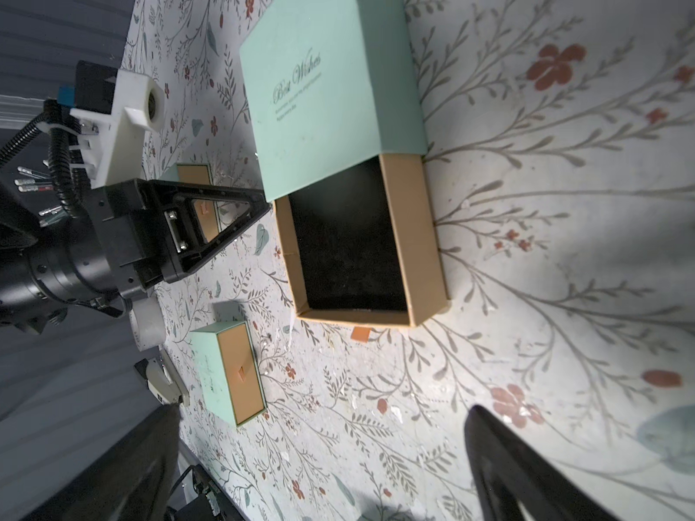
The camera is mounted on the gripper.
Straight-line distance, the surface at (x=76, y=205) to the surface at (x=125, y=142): 4.9 centimeters.
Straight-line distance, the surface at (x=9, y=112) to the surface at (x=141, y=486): 85.4 centimeters.
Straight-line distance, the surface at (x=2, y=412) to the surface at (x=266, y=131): 79.3 centimeters.
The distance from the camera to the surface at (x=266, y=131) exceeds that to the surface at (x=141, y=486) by 9.1 centimeters.
